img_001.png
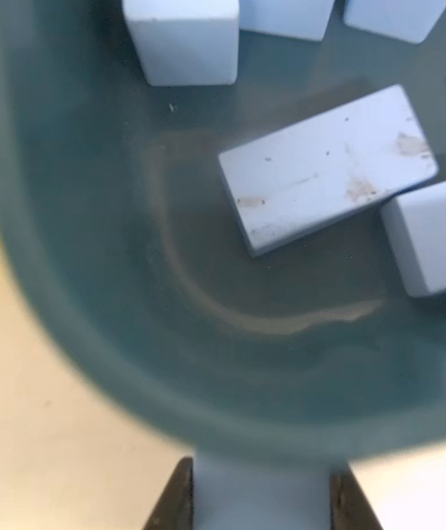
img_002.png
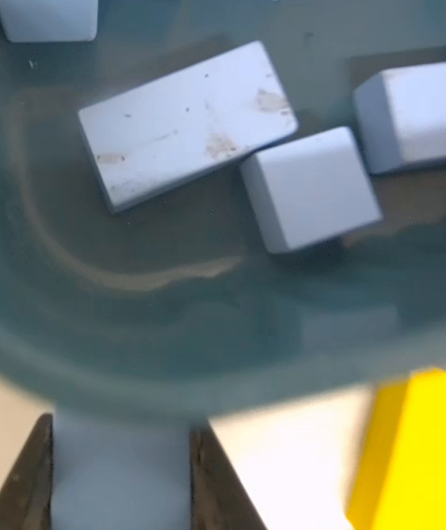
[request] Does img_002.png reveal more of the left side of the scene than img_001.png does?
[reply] No.
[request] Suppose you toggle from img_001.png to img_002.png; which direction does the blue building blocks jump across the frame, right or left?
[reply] Left.
